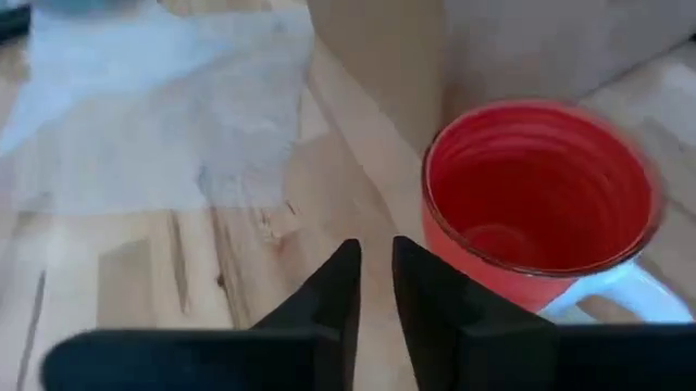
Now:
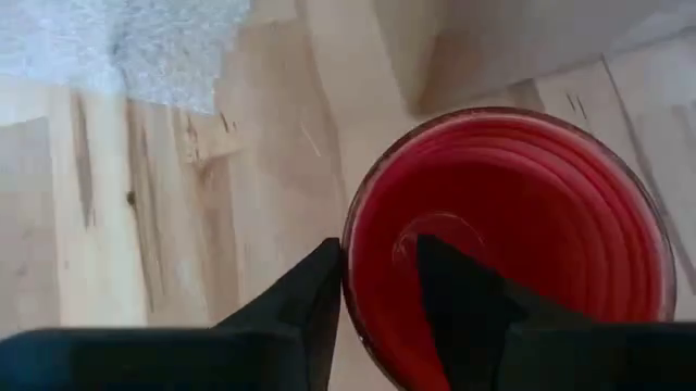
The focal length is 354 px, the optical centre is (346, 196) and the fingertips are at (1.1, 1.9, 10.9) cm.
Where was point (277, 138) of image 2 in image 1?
[335, 210]
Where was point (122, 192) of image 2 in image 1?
[212, 277]
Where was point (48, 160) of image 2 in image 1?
[149, 267]
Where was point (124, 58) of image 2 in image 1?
[206, 181]
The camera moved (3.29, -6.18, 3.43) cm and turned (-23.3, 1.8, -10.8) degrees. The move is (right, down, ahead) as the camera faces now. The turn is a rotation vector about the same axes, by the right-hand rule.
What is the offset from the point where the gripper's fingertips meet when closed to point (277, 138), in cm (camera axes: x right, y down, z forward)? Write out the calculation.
Match in image 1: (335, 210)
Lens distortion: small
Without the rotation = (335, 210) rotated by (23.3, -1.8, 10.8) degrees = (334, 57)
Disparity in y = 57 - 138 = -81 px
Pixels from centre = 57 - 196 = -139 px
Depth = (focal length * move down - pixels from centre * move ahead) / disparity = (354 * (-6.18) - (-139) * 3.43) / (-81) = (-2187.72 - (-476.77)) / (-81) = -1710.95 / (-81) = 21.1 cm
Right of the camera = (x - centre x) * depth / focal length = (277 - 346) * 21.1 / 354 = -4.1 cm
Down from the camera = (y - centre y) * depth / focal length = (138 - 196) * 21.1 / 354 = -3.5 cm
From the fingertips = (right, down, depth) - fingertips = (-4.1, -3.5, 21.1) - (1.1, 1.9, 10.9) = (-5.2, -5.4, 10.2) cm
Would closing now pinch that exact spot? no
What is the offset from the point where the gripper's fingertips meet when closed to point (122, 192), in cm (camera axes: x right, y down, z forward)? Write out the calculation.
Match in image 1: (212, 277)
Lens distortion: small
Without the rotation = (212, 277) rotated by (23.3, -1.8, 10.8) degrees = (199, 104)
Disparity in y = 104 - 192 = -88 px
Pixels from centre = 104 - 196 = -92 px
Depth = (focal length * move down - pixels from centre * move ahead) / disparity = (354 * (-6.18) - (-92) * 3.43) / (-88) = (-2187.72 - (-315.56)) / (-88) = -1872.16 / (-88) = 21.3 cm
Right of the camera ≈ -13.7 cm
Down from the camera ≈ -0.3 cm
From the fingertips = (right, down, depth) - fingertips = (-13.7, -0.3, 21.3) - (1.1, 1.9, 10.9) = (-14.8, -2.2, 10.4) cm
Would closing now pinch that exact spot? no
